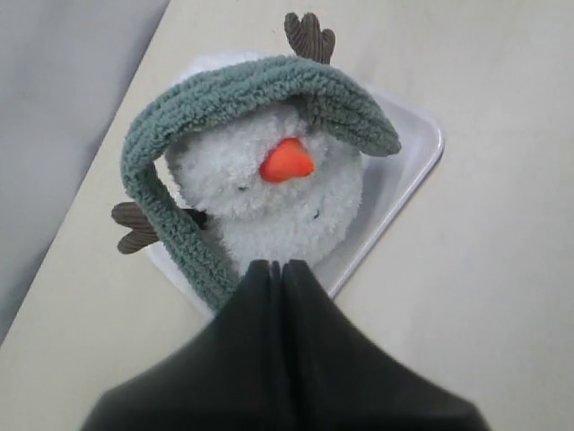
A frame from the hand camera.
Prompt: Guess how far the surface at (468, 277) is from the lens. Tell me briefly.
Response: Approximately 338 mm.

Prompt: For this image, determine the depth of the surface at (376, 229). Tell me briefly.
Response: Depth: 369 mm.

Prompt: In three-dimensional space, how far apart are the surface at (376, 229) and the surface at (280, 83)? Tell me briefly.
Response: Close to 187 mm.

